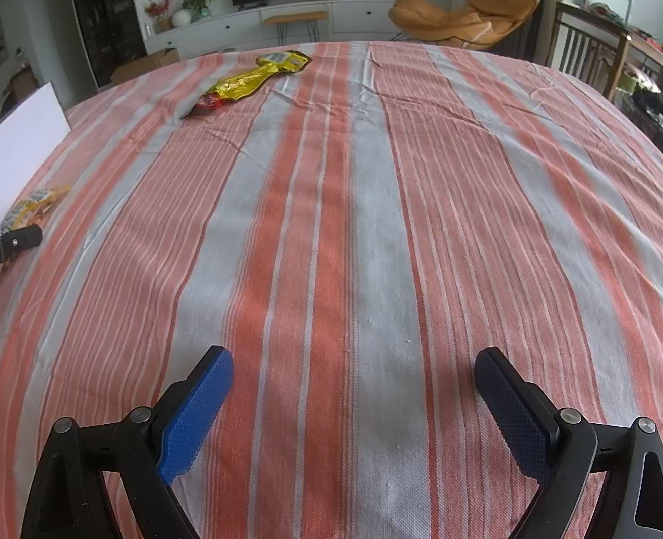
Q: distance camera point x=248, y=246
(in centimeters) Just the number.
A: 15.5
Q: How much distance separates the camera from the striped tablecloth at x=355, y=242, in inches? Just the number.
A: 5.9
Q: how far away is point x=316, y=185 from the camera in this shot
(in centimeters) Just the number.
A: 17.9
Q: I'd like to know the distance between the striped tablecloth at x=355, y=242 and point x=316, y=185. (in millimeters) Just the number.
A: 50
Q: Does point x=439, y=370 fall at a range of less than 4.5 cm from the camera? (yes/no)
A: no
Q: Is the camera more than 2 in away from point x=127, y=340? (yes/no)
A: yes
